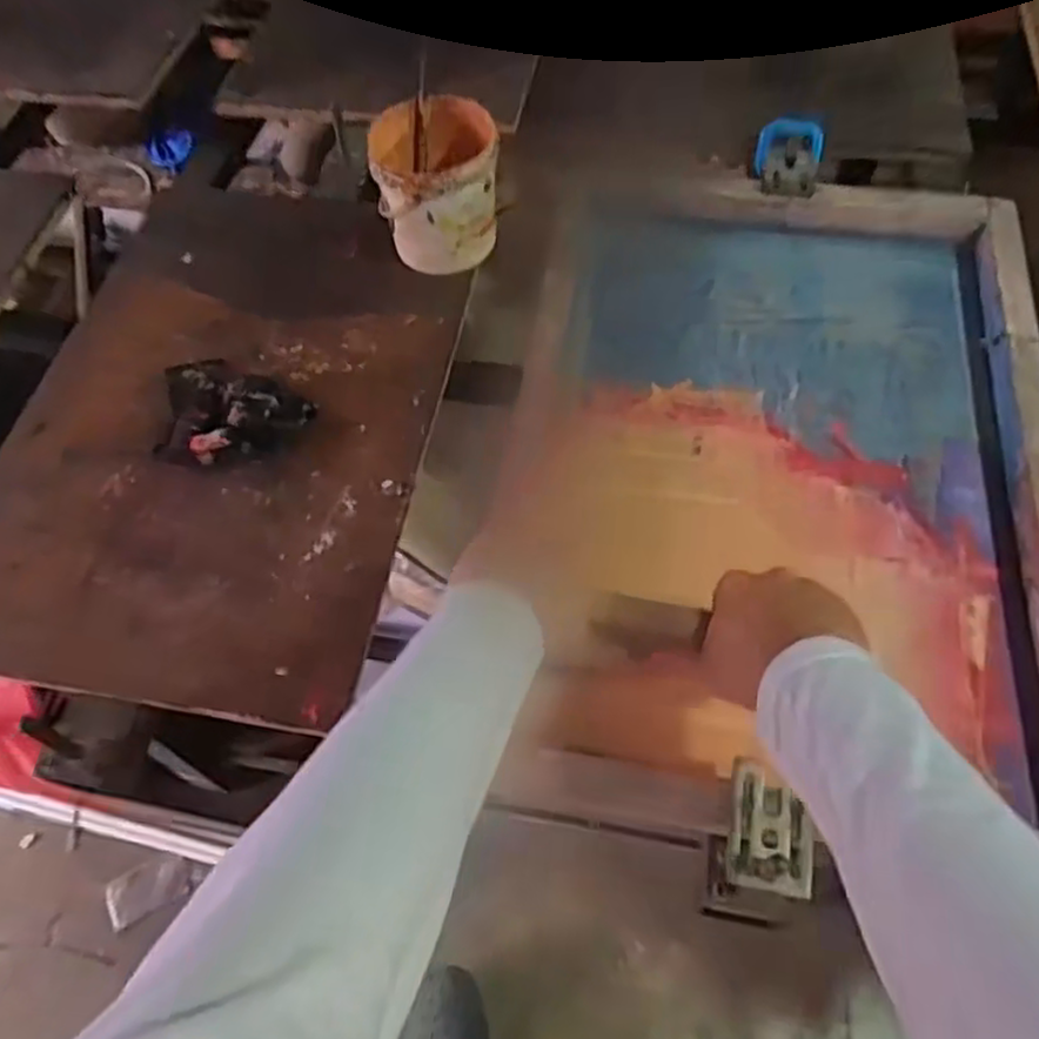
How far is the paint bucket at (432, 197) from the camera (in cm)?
84.2
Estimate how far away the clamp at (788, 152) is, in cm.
89.9
